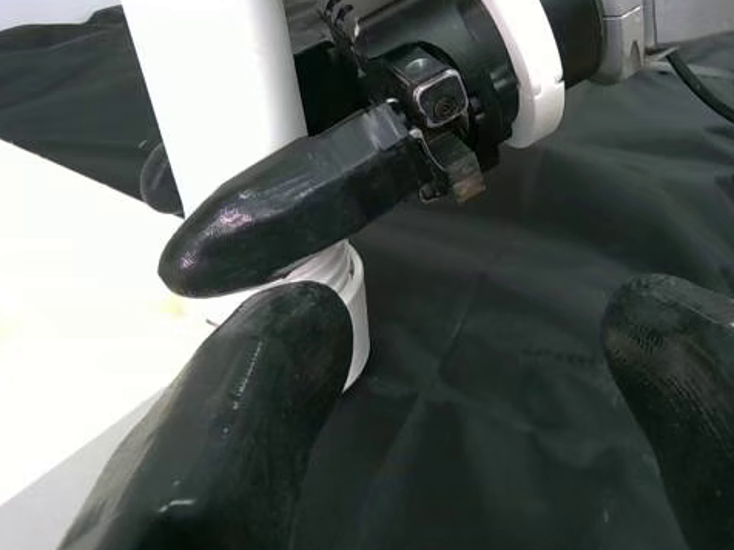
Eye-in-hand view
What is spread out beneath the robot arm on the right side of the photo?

A dark, wrinkled cloth is spread out beneath the arm.

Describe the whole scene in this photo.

A robot arm with a black gripper reaches in from the upper right and holds a white, tube-like object. Two more dark fingers from the camera's own gripper poke up from the bottom edge. A bright white surface lies on the left, and dark creased fabric fills much of the rest.

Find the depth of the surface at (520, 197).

Roughly 28.7 cm

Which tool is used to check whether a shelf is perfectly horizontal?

A spirit level is used to check that.

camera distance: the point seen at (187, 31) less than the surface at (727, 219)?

Yes

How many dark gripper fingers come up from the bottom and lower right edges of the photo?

Two dark fingers come up from those edges.

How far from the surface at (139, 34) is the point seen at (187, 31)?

Roughly 1.2 cm

